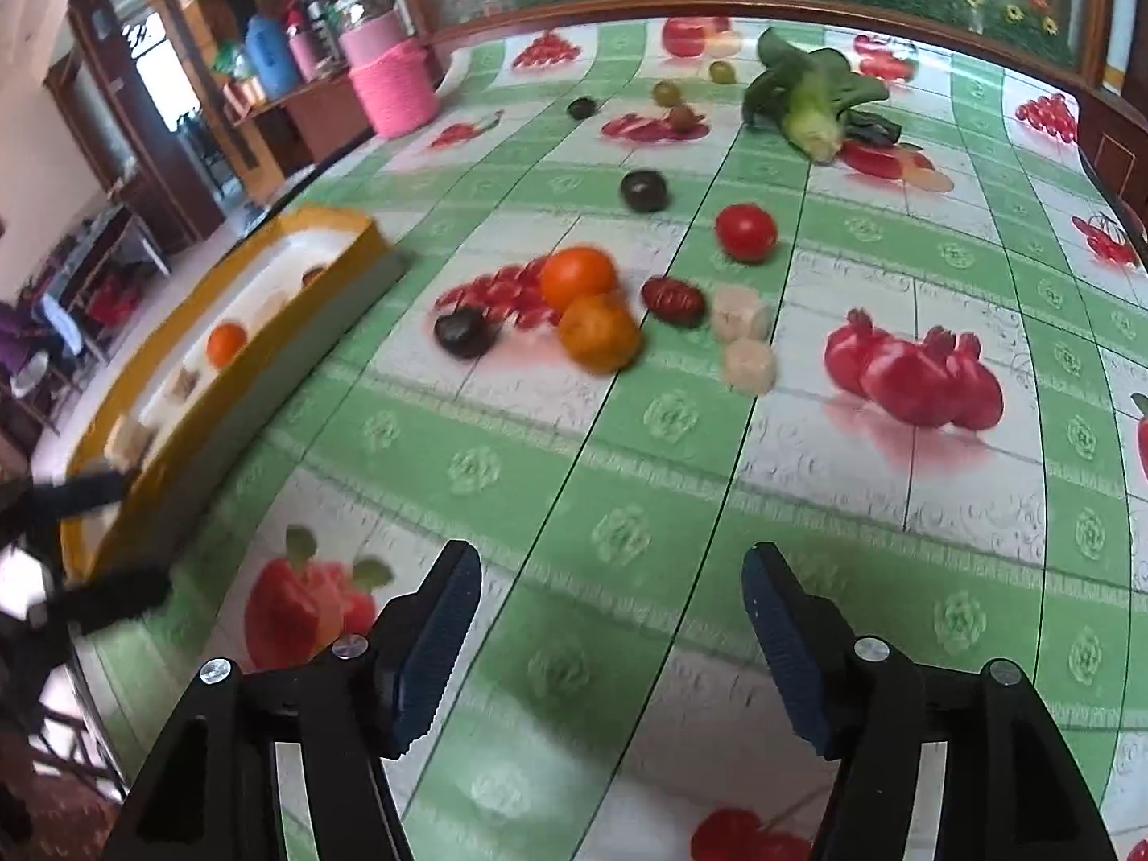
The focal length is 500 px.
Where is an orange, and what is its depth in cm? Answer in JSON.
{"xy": [576, 273], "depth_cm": 20.4}
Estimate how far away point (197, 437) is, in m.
0.19
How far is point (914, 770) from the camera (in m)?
0.04
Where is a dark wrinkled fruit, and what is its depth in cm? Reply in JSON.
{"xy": [675, 302], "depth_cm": 20.5}
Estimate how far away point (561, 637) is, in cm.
15.2
